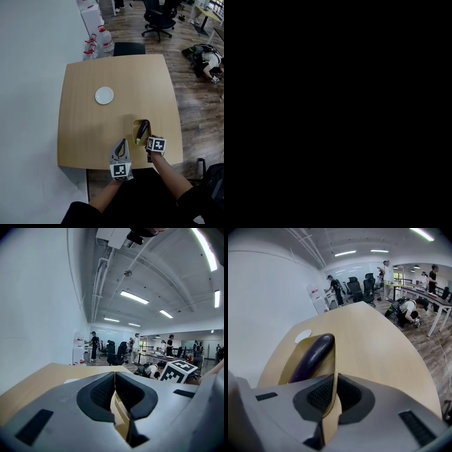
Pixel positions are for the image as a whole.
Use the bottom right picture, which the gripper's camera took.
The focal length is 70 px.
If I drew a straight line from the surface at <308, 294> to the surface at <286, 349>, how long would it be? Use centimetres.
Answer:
160.4cm.
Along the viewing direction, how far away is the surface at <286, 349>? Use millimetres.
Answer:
420mm.
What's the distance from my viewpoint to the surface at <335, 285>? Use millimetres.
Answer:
2305mm.
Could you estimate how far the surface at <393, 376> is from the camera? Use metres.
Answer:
0.144m.
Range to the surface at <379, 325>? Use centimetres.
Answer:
30.8cm.
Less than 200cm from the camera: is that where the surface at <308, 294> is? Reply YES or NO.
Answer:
YES.
